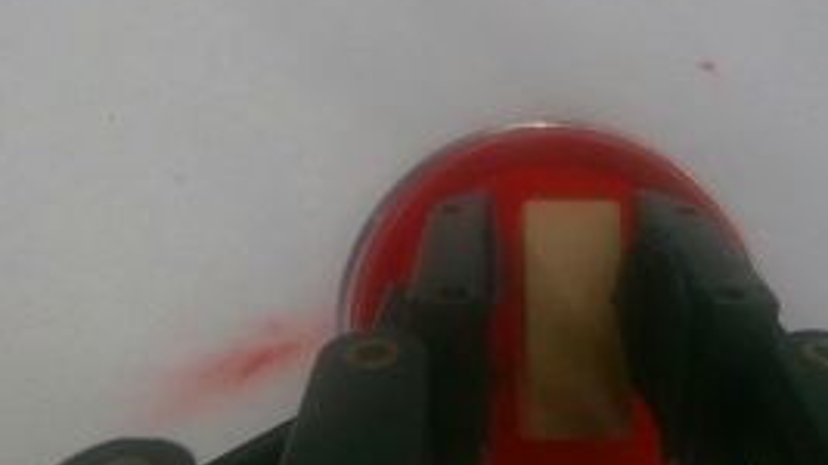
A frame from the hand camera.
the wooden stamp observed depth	4 inches
